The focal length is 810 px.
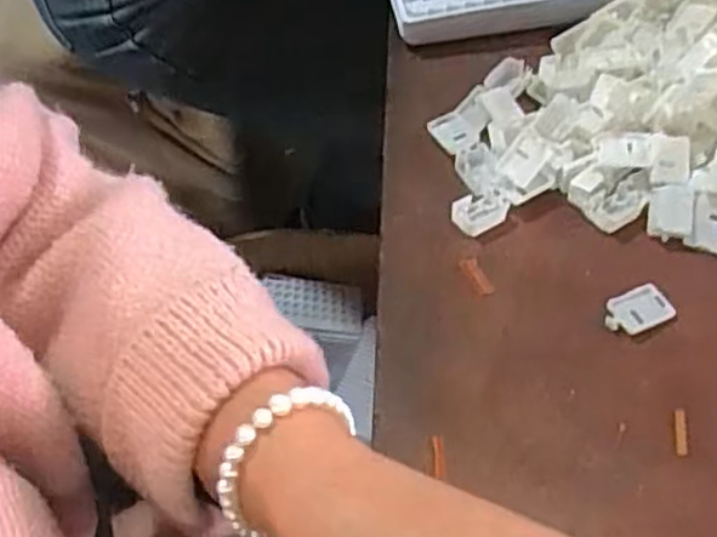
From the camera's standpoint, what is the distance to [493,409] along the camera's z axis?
38.1cm

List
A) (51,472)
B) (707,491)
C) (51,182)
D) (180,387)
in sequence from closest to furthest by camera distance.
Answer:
1. (180,387)
2. (51,472)
3. (51,182)
4. (707,491)

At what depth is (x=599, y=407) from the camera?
0.381m

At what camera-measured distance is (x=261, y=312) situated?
0.952 ft

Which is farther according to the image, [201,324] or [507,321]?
[507,321]

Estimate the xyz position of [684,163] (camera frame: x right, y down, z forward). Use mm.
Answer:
(170, -56, 442)

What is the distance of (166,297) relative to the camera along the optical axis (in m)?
0.284

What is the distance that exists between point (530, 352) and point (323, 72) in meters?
0.549

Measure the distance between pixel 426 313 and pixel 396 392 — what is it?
1.83 inches

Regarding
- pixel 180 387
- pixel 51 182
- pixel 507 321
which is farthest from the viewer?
pixel 507 321

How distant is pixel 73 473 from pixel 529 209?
0.887 feet

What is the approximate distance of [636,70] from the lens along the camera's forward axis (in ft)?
1.554

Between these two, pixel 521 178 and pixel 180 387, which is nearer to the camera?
pixel 180 387

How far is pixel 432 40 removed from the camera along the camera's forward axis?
1.725 ft

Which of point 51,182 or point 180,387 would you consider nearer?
point 180,387

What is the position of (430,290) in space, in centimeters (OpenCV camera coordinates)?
(3.6, 1.1, 41.7)

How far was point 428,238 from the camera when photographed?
437 mm

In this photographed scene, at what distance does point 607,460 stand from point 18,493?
24.6 centimetres

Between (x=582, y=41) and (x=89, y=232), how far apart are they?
0.324 meters

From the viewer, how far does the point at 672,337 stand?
1.320 ft

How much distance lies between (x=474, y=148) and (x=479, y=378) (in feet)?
0.465

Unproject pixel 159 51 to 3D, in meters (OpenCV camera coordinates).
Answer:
(-0.209, -0.228, 0.833)

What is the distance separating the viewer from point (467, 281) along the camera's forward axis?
1.380 ft
